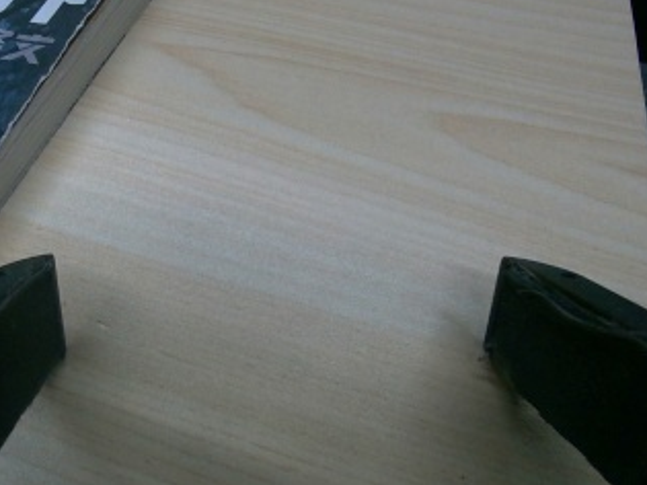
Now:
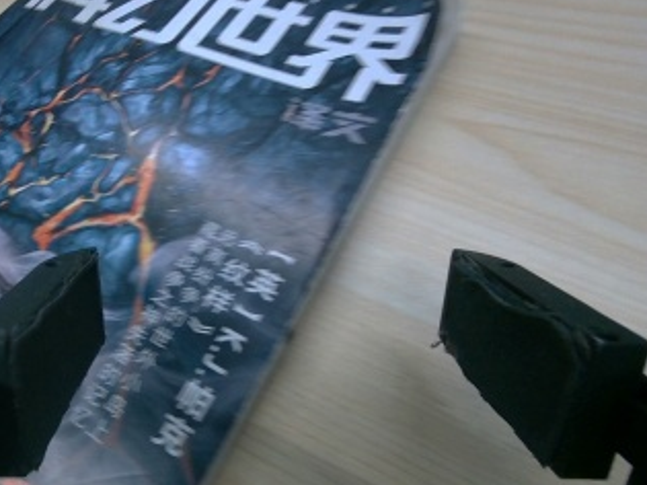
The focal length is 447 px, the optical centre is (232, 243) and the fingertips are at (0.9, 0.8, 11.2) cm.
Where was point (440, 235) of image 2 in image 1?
[128, 155]
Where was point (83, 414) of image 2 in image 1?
out of view
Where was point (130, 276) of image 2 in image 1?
out of view
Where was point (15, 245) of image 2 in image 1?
out of view
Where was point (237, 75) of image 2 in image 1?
out of view
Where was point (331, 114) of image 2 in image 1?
[14, 37]
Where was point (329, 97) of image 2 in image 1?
[16, 21]
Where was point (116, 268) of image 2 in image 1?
out of view
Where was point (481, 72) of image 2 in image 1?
out of view
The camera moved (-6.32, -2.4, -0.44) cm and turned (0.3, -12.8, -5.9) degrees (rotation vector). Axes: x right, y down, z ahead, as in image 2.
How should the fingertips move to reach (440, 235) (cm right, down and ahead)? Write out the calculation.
In image 1: (128, 155)
Lens distortion: small
Without the rotation = (128, 155) rotated by (-0.3, 12.8, 5.9) degrees = (239, 155)
Shift in x = 239 - 440 = -201 px
Pixels from centre = 239 - 232 = 7 px
Depth = (focal length * move right - pixels from centre * move ahead) / shift = (447 * (-6.32) - 7 * (-0.44)) / (-201) = (-2825.04 - (-3.08)) / (-201) = -2821.96 / (-201) = 14.0 cm
Right of the camera = (x - centre x) * depth / focal length = (440 - 232) * 14.0 / 447 = 6.5 cm
Down from the camera = (y - centre y) * depth / focal length = (235 - 243) * 14.0 / 447 = -0.3 cm
From the fingertips = (right, down, depth) - fingertips = (6.5, -0.3, 14.0) - (0.9, 0.8, 11.2) = (5.6, -1.1, 2.8) cm
Would the fingertips close on that exact spot? no
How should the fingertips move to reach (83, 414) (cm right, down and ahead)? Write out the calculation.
In image 1: out of view, so can't triangulate
Depth by eye: about 12.2 cm
Right of the camera = (x - centre x) * depth / focal length = (83 - 232) * 12.2 / 447 = -4.1 cm
Down from the camera = (y - centre y) * depth / focal length = (414 - 243) * 12.2 / 447 = 4.7 cm
From the fingertips = (right, down, depth) - fingertips = (-4.1, 4.7, 12.2) - (0.9, 0.8, 11.2) = (-5.0, 3.9, 1.0) cm
Would the fingertips close on that exact spot? no
